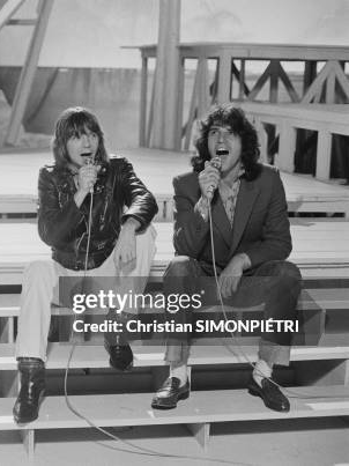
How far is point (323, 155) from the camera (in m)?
10.062
